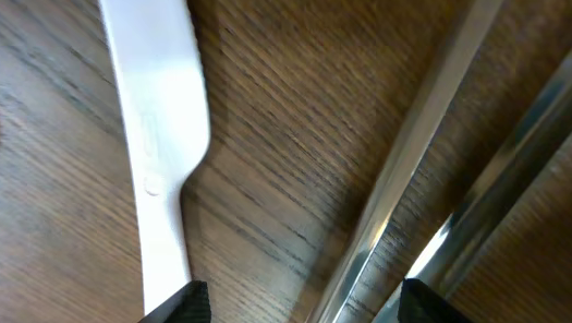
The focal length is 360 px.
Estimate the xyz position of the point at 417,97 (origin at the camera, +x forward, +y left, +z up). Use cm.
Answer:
(8.8, -3.3, 1.6)

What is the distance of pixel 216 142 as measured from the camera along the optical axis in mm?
98

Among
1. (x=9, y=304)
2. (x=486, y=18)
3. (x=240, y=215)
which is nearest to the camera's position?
(x=486, y=18)

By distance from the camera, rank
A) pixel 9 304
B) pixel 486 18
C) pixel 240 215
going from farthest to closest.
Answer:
1. pixel 9 304
2. pixel 240 215
3. pixel 486 18

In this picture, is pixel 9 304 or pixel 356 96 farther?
pixel 9 304

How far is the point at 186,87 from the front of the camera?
9.0cm

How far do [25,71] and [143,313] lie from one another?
0.083 metres

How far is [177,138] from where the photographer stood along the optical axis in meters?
0.095

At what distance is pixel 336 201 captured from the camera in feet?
0.331

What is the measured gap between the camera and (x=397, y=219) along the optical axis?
0.101 meters

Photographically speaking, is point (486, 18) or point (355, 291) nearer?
point (486, 18)

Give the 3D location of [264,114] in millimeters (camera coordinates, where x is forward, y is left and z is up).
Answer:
(94, 6, 12)

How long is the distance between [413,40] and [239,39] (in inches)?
1.65

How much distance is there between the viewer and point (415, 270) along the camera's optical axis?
0.351 ft

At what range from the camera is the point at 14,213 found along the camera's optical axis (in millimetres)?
112

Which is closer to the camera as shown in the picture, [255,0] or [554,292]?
[255,0]

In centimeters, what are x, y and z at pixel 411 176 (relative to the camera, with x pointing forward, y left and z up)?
(9.6, -3.5, -0.4)

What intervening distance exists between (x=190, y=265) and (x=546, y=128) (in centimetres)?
11.0

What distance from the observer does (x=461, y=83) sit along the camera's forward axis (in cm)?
8.6

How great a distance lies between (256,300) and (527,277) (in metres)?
0.087

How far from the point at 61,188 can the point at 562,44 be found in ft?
0.456

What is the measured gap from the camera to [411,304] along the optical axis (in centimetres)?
8.3
